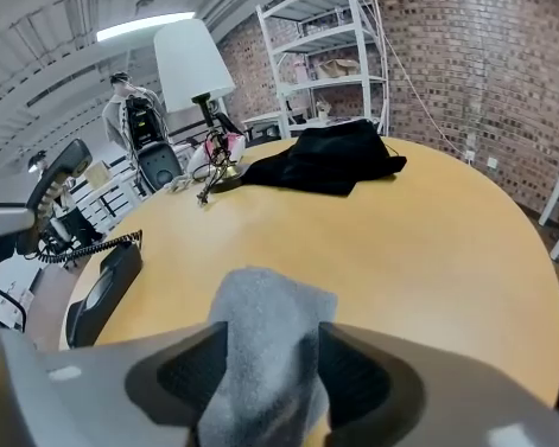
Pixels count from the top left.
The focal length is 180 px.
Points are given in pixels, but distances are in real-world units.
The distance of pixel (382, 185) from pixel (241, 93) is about 383 cm.
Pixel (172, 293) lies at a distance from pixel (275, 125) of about 253 cm.
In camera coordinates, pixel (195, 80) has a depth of 27 cm.
